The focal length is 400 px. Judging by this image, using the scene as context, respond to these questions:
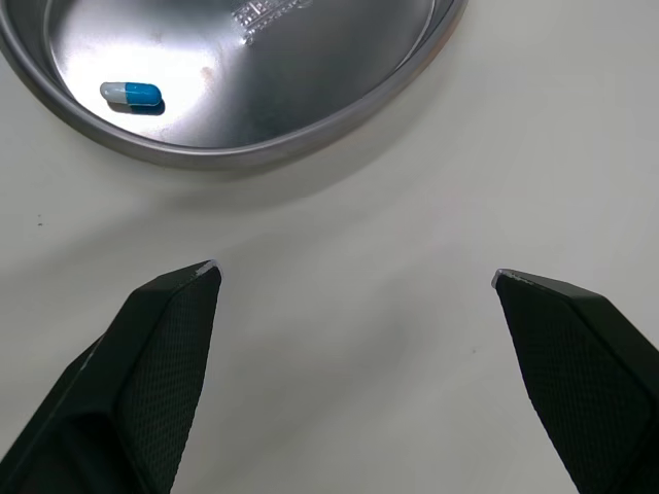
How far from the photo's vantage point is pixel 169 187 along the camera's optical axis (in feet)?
0.453

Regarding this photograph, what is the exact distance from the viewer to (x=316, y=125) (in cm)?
14.1

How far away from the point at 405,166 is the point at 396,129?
16 mm

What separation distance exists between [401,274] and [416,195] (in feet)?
0.107

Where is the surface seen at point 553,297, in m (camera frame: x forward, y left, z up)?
(0.078, -0.043, -0.010)

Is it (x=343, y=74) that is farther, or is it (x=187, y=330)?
(x=343, y=74)

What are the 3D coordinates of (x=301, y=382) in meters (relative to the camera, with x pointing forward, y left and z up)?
(0.122, 0.009, -0.041)

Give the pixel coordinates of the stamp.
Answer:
(270, 13)

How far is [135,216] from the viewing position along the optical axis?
13.5 centimetres

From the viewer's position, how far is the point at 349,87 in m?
0.162

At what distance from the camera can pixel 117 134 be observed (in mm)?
121

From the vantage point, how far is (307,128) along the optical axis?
0.458 ft

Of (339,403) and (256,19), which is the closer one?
(339,403)

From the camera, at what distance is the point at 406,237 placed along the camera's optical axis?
15.1 centimetres

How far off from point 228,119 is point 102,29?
0.057 meters

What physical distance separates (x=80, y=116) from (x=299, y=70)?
3.17 inches

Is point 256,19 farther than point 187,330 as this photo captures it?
Yes

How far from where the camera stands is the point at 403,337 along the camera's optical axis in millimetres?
135
